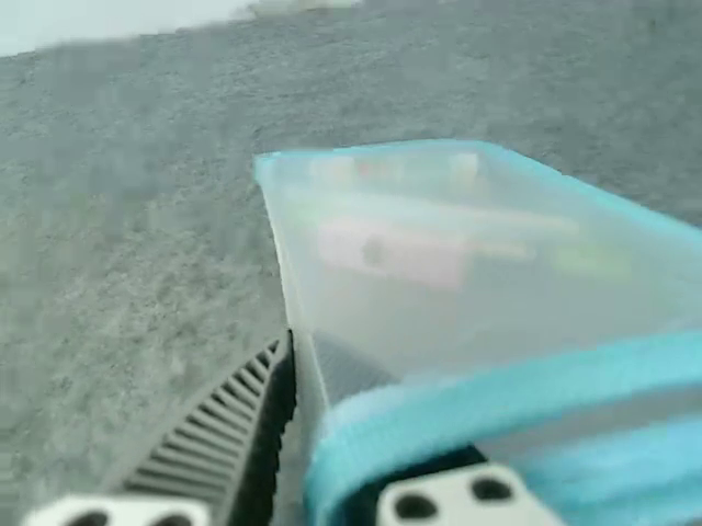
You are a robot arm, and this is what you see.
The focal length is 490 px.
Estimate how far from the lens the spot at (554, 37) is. 0.290 meters, roughly.
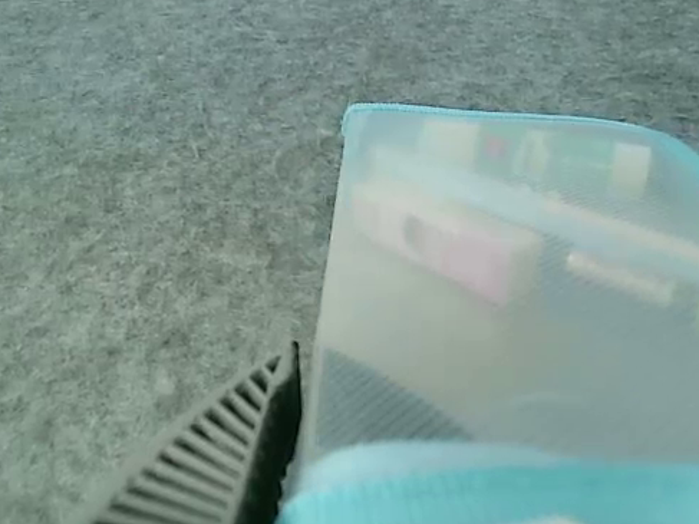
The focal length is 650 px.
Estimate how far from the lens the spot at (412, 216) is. 0.212 meters, roughly.
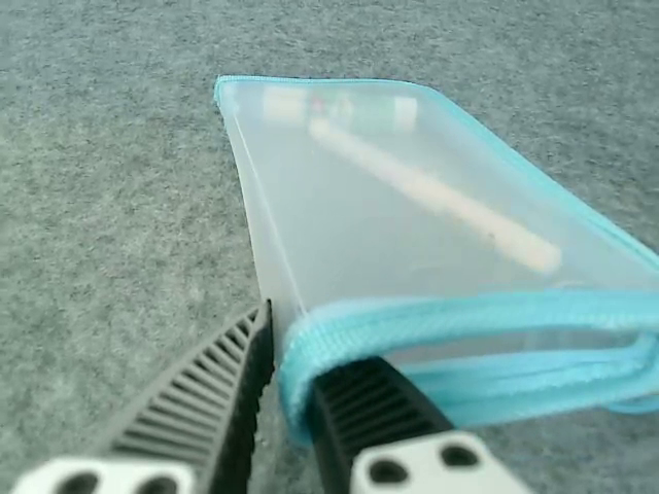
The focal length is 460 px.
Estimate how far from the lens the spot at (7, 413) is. 0.172 meters, roughly.
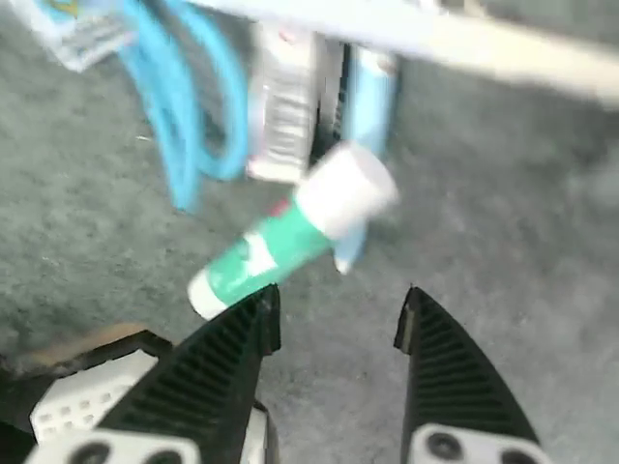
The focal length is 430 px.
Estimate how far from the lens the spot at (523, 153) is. 0.142 meters, roughly.
